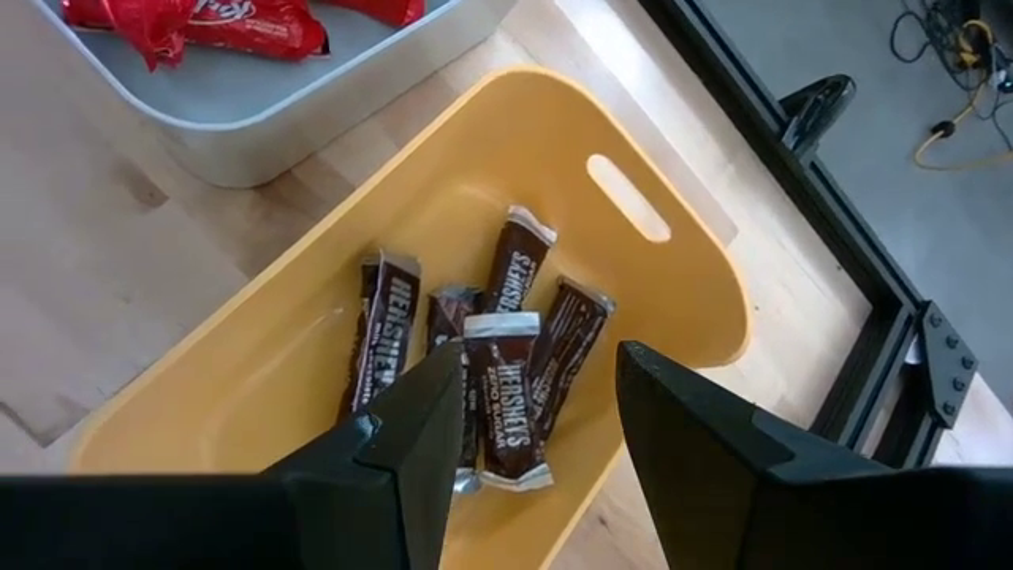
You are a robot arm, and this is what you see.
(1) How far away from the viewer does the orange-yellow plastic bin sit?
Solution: About 7.8 inches.
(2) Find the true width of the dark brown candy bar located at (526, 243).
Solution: About 0.8 inches.
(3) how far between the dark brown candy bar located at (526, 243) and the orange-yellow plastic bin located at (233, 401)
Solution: About 5.5 inches.
